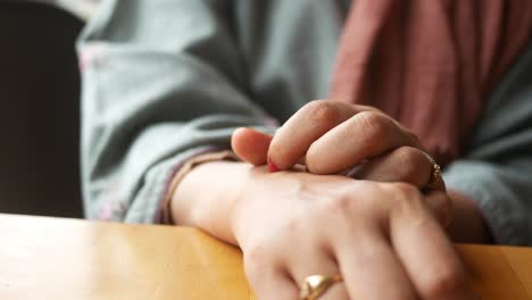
[INFO] the gold ring seen at column 433, row 174 z distance from camera: 17.2 inches.
